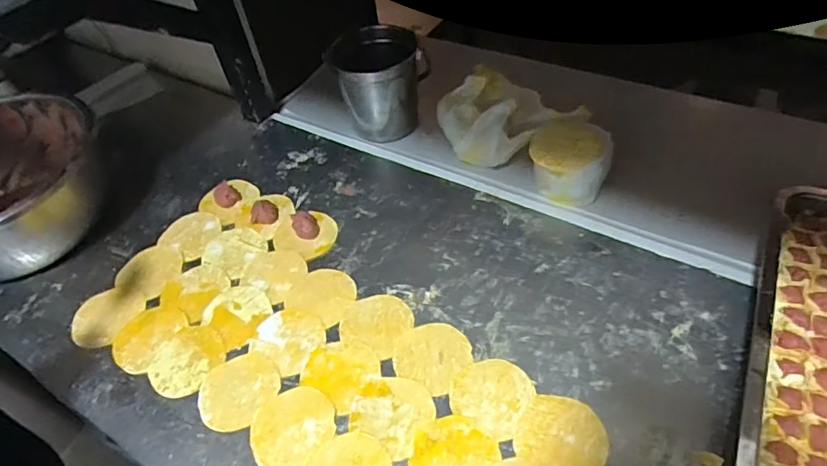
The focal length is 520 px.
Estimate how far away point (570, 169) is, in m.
0.642
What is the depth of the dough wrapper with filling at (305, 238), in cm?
68.6
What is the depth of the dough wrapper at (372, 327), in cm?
58.9
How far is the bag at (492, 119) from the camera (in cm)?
74.7
